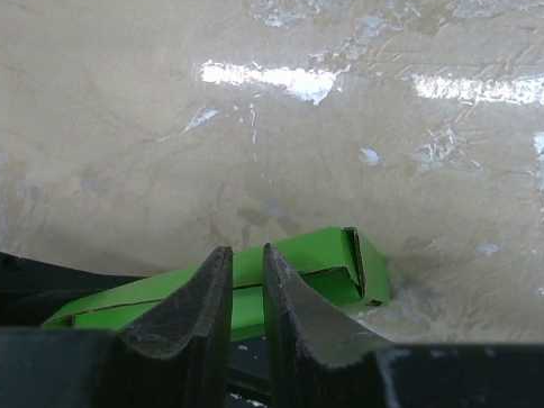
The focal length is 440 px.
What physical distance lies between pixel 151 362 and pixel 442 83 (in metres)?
0.209

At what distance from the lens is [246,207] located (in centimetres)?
25.4

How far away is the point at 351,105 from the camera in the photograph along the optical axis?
230 mm

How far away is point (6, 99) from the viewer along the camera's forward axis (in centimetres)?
31.6

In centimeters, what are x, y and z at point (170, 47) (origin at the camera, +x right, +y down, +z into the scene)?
(-6.2, -9.5, 26.5)

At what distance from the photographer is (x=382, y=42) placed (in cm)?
22.2

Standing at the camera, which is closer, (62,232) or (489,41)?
(489,41)

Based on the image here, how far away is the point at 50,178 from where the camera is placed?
0.306 metres

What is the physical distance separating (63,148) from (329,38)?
194 mm

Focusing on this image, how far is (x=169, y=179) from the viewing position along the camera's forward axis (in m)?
0.271

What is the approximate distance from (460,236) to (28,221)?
0.288 m

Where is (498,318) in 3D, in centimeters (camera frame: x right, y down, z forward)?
(10.7, 5.4, 21.3)

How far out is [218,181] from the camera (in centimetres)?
25.9

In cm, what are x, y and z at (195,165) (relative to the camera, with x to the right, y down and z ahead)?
(-4.6, -2.3, 26.4)

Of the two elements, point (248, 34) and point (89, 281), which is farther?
point (248, 34)

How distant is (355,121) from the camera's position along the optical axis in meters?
0.230

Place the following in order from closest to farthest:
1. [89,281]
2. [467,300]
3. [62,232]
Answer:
[89,281] < [467,300] < [62,232]

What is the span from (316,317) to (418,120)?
159mm

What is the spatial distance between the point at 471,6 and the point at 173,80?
6.43 inches

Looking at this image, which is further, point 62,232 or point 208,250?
point 62,232

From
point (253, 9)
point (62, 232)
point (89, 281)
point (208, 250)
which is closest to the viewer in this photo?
point (89, 281)

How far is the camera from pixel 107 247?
0.959 ft

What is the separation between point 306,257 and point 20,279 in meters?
0.120
